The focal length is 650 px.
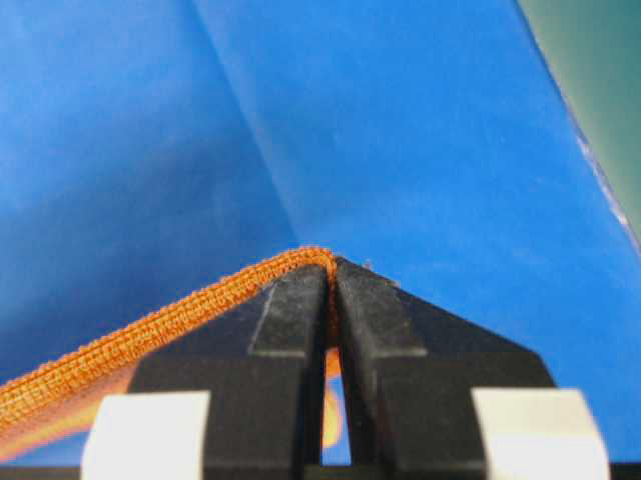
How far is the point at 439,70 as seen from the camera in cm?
36.6

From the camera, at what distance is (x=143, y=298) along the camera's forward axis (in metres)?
0.31

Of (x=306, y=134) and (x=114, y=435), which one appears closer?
(x=114, y=435)

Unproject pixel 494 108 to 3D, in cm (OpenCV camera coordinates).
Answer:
(10.0, -7.9, 36.6)

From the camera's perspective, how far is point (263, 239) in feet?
1.07

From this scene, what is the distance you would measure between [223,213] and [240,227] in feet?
0.04

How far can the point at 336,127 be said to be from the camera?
0.35 m

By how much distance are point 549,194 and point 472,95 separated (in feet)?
0.23

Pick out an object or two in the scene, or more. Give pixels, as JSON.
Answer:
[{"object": "towel", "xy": [161, 329]}]

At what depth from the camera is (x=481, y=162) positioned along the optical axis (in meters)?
0.36

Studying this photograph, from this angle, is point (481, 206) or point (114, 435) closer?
point (114, 435)

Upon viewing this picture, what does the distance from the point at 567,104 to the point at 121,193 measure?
254mm

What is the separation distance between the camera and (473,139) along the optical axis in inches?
14.13

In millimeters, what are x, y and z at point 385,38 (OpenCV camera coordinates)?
(39, -119, 366)

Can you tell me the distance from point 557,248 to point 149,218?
0.701ft

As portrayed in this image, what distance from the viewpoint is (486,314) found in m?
0.33

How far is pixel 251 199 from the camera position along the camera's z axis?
330 mm
